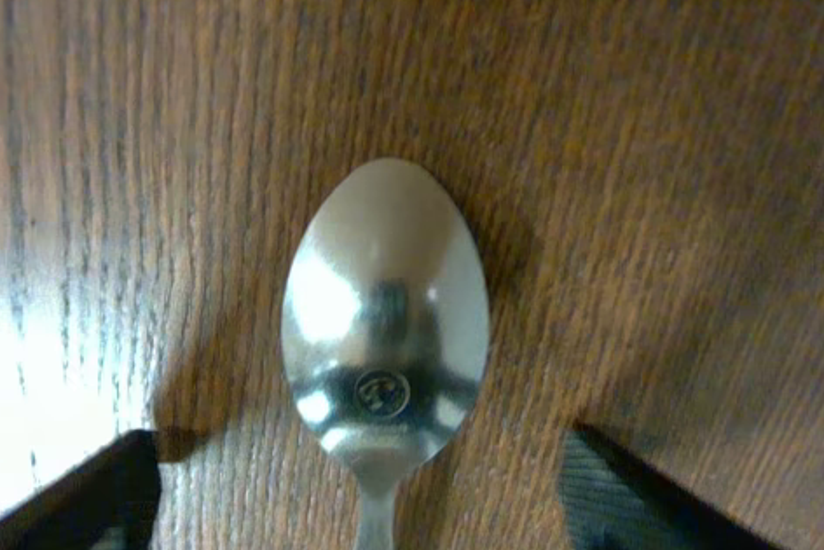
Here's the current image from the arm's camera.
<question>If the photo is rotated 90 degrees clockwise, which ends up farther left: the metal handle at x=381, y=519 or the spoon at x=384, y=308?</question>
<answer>the metal handle</answer>
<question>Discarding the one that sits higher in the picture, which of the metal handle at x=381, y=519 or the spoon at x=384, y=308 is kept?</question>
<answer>the metal handle</answer>
